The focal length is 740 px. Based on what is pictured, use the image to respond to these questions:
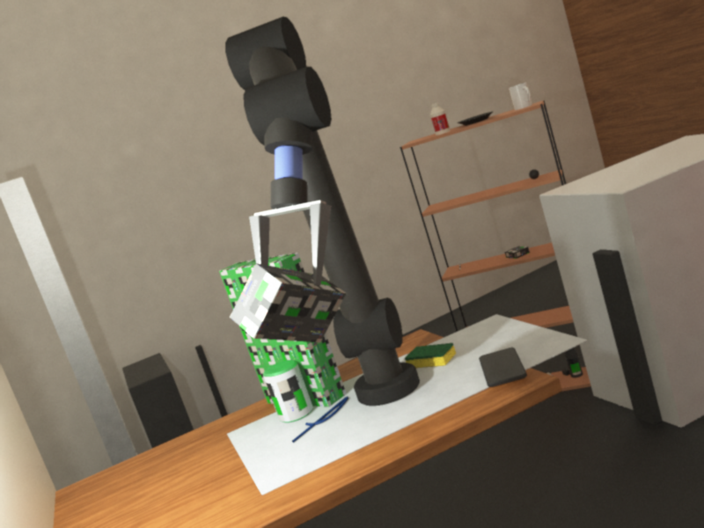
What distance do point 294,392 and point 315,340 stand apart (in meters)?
0.338

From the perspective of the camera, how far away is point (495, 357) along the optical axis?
4.786 ft

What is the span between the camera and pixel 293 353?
152.2cm

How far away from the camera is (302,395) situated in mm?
1493

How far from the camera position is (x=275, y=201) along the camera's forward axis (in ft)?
3.740

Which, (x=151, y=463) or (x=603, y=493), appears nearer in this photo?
(x=151, y=463)

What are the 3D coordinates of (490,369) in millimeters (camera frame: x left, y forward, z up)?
(-266, 1411, -202)

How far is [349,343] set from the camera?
1427mm

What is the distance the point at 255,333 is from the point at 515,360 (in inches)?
22.88

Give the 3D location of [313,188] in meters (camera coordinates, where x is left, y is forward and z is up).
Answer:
(0.070, 1.337, 0.137)

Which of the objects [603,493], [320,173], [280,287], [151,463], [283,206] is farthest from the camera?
[603,493]

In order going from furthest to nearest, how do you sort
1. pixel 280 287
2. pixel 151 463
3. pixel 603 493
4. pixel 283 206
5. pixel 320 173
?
pixel 603 493, pixel 151 463, pixel 320 173, pixel 283 206, pixel 280 287

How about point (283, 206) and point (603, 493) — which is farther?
point (603, 493)

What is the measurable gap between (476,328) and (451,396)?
0.349 m

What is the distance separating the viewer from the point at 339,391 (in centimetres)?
153.4

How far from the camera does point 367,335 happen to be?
4.635 ft

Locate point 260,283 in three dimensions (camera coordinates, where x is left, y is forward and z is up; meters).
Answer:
(0.134, 1.068, -0.029)

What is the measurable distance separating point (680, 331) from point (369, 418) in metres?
1.685

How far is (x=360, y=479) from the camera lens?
1.183 m

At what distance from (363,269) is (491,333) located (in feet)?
1.277

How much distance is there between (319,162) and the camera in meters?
1.331

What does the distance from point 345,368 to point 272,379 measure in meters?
0.282
